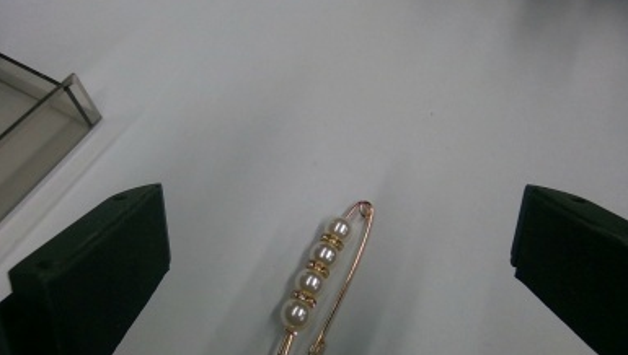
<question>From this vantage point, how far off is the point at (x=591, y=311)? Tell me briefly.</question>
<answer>Depth: 3 in.</answer>
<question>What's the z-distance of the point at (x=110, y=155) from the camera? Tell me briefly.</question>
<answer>About 6 in from the camera.</answer>
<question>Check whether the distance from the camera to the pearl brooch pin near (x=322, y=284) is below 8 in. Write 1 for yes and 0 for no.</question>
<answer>1</answer>
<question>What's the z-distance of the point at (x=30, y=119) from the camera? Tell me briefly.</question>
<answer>Its depth is about 5 in.</answer>
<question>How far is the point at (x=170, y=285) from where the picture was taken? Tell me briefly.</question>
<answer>5 in, roughly.</answer>
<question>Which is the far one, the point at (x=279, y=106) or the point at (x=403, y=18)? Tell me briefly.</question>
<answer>The point at (x=403, y=18) is deeper.</answer>
